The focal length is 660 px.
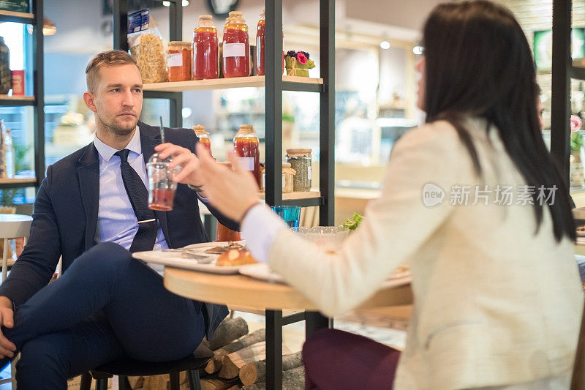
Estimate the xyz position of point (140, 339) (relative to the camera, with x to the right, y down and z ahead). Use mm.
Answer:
(-451, 428, 1960)

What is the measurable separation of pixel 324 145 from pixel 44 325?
1432mm

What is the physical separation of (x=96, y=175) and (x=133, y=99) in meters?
0.34

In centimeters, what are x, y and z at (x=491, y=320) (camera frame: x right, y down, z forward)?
(35, 22, 117)

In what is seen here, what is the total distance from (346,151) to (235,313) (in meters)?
5.33

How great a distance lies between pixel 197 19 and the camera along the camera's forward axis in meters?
7.88

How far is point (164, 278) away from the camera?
1550mm

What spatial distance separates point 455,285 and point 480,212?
5.4 inches

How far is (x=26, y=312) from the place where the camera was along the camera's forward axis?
1850 millimetres

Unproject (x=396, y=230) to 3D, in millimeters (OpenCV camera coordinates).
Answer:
(179, 60, 1140)

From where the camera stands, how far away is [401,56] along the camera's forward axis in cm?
1025

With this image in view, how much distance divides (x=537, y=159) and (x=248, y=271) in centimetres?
65

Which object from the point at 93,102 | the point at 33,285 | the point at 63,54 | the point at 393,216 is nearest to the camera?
the point at 393,216

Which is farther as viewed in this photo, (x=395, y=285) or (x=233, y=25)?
(x=233, y=25)

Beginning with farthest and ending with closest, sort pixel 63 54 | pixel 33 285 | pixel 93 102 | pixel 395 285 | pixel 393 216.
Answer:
pixel 63 54
pixel 93 102
pixel 33 285
pixel 395 285
pixel 393 216

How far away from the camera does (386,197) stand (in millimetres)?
1166

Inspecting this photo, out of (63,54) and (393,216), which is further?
(63,54)

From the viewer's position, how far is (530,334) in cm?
118

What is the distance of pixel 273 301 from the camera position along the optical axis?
136cm

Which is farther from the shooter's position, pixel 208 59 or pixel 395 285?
pixel 208 59

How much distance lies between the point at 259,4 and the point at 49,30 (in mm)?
3406

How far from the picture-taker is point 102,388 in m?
2.18

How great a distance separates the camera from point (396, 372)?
49.2 inches
